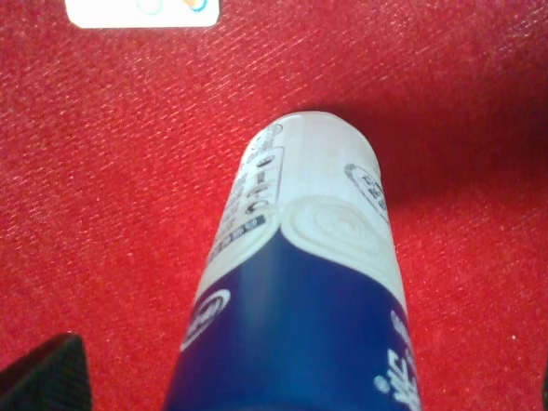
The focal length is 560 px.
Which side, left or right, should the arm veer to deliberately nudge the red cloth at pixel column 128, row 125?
left
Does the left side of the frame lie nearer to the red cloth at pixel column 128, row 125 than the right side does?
yes
